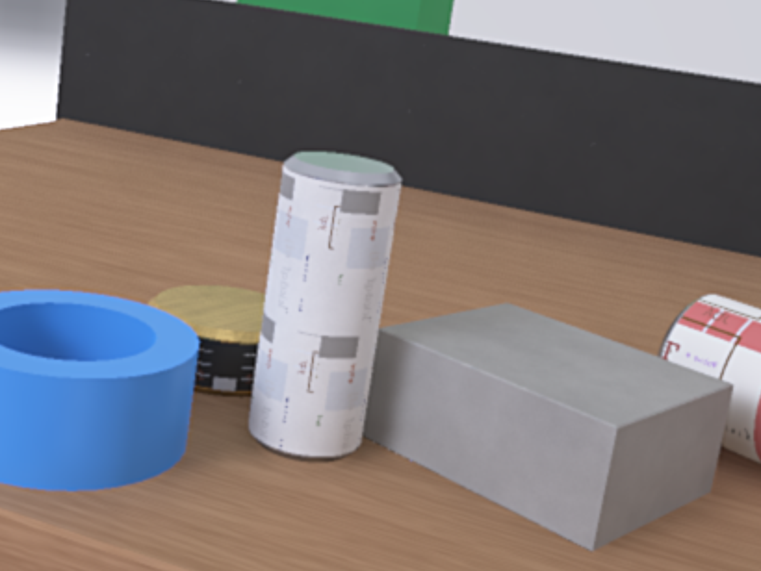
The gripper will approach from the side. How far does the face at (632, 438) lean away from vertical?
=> roughly 0°
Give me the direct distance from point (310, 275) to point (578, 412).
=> roughly 125 millimeters
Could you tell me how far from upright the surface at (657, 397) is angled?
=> roughly 90°
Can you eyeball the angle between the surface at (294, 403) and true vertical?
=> roughly 0°
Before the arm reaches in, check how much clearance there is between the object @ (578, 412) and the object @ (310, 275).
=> roughly 5 millimeters
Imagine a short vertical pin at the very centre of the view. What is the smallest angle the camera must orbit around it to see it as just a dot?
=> roughly 75°
